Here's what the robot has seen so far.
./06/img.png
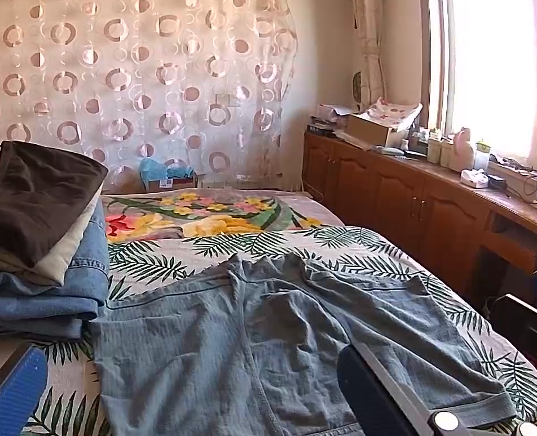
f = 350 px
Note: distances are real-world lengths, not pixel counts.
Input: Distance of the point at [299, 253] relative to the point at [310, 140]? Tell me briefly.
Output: approx 74.5 in
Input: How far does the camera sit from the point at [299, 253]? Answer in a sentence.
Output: It's about 20.6 in away.
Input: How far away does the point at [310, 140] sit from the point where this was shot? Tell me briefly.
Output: Roughly 90.9 in from the viewpoint.
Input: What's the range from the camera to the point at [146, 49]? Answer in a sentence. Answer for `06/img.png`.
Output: The point at [146, 49] sits about 70.6 in away.
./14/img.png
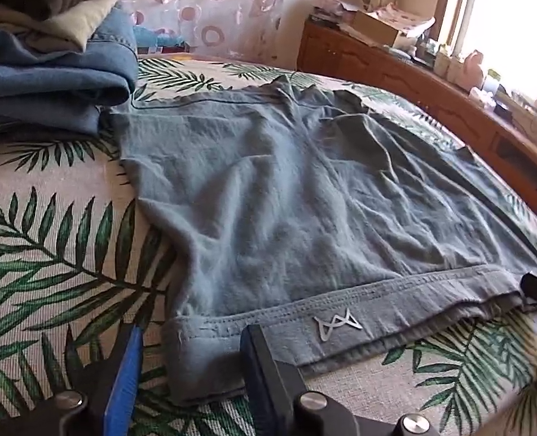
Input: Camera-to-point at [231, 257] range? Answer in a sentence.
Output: The point at [231, 257] sits about 6.1 in away.
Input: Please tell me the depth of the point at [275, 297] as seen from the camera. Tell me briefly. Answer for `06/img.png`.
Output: Roughly 14.7 in.
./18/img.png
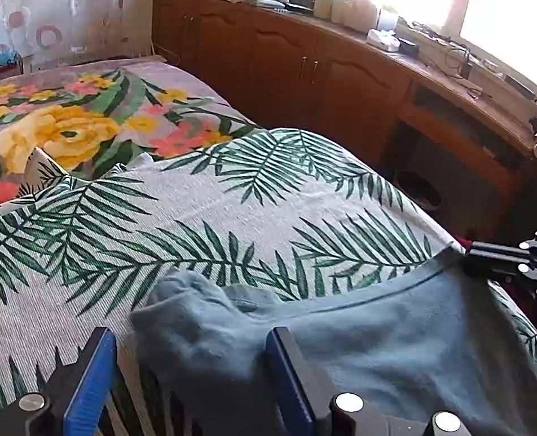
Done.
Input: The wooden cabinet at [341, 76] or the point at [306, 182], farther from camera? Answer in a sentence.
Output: The wooden cabinet at [341, 76] is further.
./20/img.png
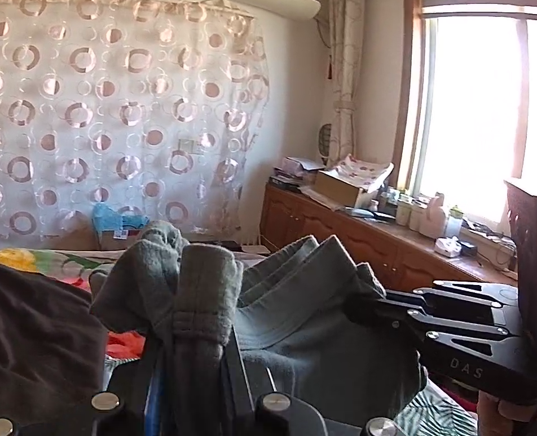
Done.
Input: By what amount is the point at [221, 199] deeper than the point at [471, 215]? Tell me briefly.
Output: Estimated 19.4 in.
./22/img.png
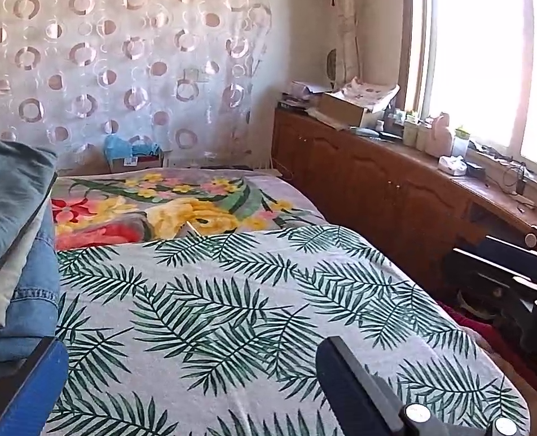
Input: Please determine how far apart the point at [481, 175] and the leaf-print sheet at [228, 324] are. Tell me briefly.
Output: Approximately 59.8 in.
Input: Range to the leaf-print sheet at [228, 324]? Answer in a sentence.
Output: It's roughly 13.8 in from the lens.
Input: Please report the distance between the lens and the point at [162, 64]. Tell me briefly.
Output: Roughly 71.5 in.
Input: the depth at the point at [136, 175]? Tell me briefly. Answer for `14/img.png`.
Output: Looks like 7.2 in.
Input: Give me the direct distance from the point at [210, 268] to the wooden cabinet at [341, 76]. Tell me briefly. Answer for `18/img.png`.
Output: 46.5 in
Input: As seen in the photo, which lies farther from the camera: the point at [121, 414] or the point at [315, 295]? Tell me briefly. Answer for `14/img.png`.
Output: The point at [315, 295], I'd say.
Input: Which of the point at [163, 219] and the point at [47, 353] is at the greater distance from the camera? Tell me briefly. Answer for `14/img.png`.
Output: The point at [163, 219], I'd say.
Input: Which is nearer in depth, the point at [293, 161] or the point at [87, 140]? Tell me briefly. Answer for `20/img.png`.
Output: Should be the point at [87, 140].
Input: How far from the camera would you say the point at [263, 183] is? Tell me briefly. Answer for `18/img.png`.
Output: 9.9 in.
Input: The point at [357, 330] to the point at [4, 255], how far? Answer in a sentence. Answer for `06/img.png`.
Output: It's about 14.1 in.
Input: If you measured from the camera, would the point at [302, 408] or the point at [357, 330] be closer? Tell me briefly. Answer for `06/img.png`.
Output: the point at [302, 408]
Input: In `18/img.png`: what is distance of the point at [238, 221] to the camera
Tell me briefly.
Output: 8.4 in.
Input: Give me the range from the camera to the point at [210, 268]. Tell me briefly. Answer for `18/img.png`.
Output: Maybe 7.1 in.
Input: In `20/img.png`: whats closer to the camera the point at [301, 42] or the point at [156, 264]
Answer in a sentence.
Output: It's the point at [156, 264].
